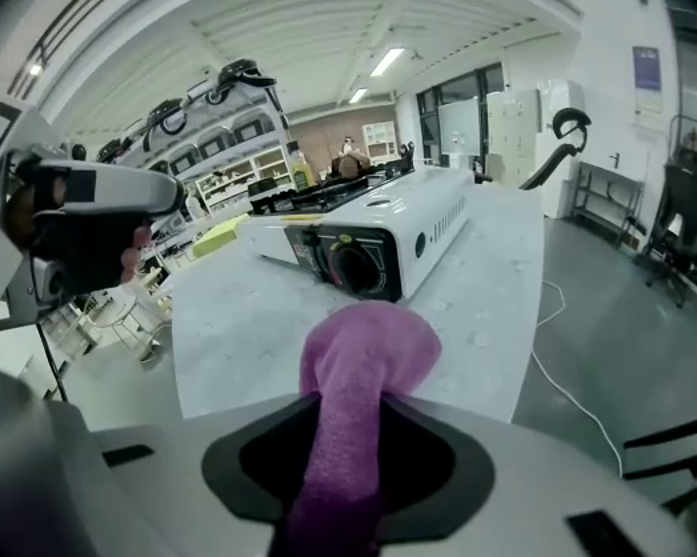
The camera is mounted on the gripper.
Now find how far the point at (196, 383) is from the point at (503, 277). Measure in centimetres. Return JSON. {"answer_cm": 32.1}
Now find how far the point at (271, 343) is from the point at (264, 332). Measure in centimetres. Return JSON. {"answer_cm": 2.1}
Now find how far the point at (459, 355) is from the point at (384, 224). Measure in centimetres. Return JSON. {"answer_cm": 10.7}
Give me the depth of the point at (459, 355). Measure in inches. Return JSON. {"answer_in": 4.8}
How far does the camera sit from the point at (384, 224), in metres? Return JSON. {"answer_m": 0.143}
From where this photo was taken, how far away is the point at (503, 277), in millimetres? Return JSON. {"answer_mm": 174}
